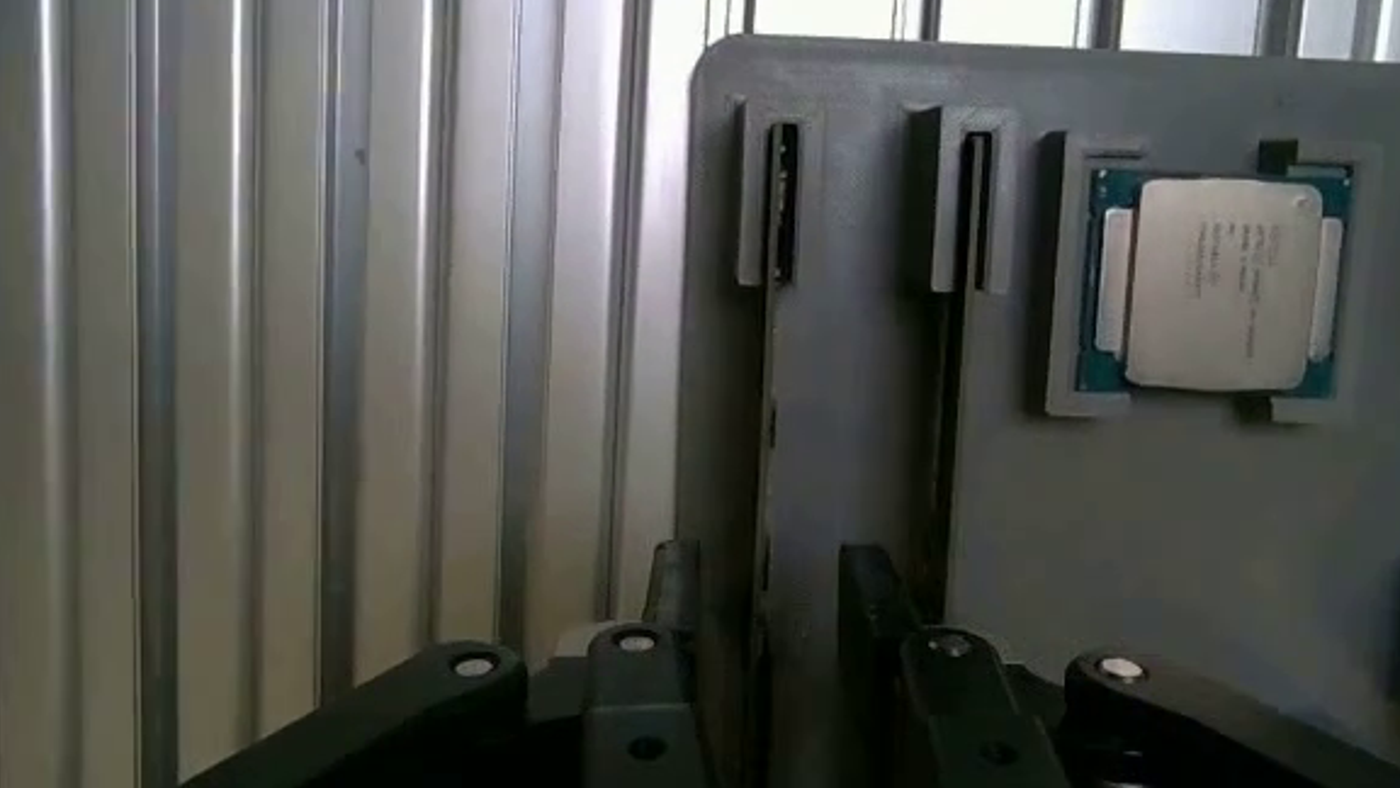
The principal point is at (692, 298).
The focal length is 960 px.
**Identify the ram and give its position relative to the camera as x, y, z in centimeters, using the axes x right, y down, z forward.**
[1.3, 2.6, 18.0]

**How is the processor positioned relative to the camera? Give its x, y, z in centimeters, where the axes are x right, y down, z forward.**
[10.2, -0.3, 18.9]

